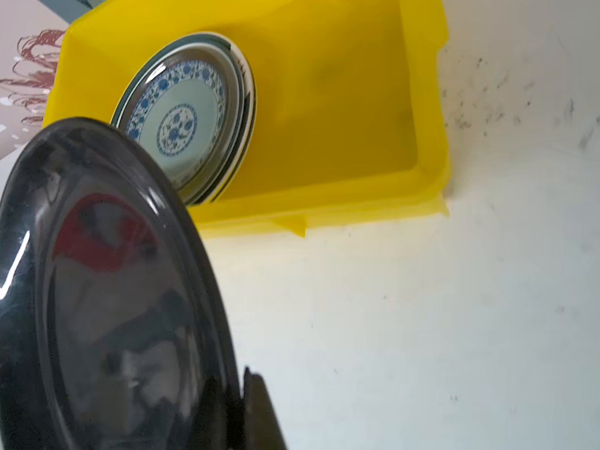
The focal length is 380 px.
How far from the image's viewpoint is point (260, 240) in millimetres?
332

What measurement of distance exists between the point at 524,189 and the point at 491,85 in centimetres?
7.1

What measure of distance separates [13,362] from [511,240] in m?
0.273

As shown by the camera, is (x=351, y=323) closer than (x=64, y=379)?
No

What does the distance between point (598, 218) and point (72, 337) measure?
0.277 m

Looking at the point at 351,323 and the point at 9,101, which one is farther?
the point at 9,101

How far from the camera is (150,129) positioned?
0.384 metres

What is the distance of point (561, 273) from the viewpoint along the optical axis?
248mm

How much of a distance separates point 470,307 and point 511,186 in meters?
0.075

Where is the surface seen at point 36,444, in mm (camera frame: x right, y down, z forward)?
(-105, 81, 146)

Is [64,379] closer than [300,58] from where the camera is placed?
Yes

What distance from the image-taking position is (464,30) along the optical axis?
0.962 ft

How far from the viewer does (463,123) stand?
0.927 ft

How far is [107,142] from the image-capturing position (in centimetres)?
11.5

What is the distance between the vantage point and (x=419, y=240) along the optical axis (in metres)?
0.281

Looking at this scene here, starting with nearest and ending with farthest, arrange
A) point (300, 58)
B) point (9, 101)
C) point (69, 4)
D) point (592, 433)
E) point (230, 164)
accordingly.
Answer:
point (592, 433) → point (230, 164) → point (300, 58) → point (69, 4) → point (9, 101)

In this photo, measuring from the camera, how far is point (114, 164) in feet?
0.390

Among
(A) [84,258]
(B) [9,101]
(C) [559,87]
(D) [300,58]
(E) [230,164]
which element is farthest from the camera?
(B) [9,101]

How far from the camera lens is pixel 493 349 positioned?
0.254m

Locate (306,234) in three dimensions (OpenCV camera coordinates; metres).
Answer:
(0.002, 0.005, 0.316)

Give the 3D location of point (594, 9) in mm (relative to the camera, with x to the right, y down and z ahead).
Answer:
(182, -129, 264)

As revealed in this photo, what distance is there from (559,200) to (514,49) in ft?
0.328

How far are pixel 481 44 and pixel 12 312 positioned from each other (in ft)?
1.069
